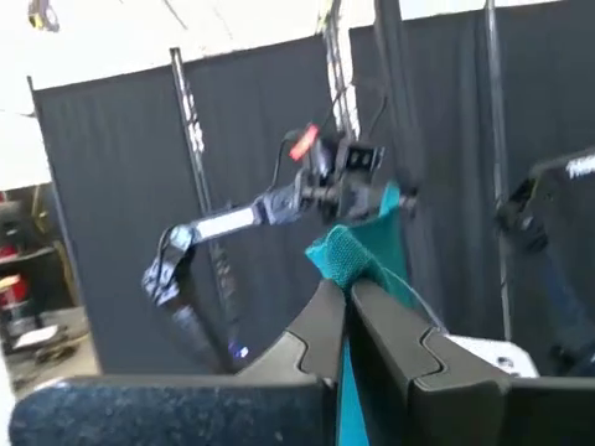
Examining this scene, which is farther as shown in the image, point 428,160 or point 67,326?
point 67,326

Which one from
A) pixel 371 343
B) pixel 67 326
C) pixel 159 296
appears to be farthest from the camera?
pixel 67 326

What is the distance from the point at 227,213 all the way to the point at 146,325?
36.46 inches

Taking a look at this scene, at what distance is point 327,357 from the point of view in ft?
0.206

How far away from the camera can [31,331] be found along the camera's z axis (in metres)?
3.177

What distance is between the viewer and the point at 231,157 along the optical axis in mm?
1320

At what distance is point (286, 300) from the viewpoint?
4.495ft

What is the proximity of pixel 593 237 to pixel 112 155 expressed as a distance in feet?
5.523

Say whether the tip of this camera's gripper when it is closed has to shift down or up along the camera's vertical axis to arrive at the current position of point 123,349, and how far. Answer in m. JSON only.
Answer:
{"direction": "down", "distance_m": 0.423}

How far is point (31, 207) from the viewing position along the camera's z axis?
3.162m

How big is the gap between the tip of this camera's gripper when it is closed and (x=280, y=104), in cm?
124.7

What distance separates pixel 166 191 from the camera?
4.452 feet

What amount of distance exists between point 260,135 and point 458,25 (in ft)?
2.394

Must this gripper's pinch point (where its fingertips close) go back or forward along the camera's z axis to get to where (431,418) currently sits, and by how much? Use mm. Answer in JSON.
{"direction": "back", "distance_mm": 57}

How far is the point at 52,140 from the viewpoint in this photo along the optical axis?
1.337 m

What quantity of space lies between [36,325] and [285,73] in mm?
3107

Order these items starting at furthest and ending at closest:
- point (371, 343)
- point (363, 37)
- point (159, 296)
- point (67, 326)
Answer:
point (67, 326) > point (363, 37) > point (159, 296) > point (371, 343)

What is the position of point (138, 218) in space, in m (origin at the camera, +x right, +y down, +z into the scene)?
(-0.533, -0.014, 1.370)

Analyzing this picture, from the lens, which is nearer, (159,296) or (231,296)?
(159,296)

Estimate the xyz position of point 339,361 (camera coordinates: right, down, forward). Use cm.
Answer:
(0.7, 2.2, 6.3)

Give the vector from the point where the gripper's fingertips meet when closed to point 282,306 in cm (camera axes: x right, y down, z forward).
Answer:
(-6.6, 26.6, 126.4)

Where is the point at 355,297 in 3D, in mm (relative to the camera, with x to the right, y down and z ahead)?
(13, 17, 90)

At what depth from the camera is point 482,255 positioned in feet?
4.390

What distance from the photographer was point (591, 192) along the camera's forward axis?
135.2 centimetres

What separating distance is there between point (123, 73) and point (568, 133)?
148.6cm

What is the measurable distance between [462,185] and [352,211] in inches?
36.57

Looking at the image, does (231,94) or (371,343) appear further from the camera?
(231,94)
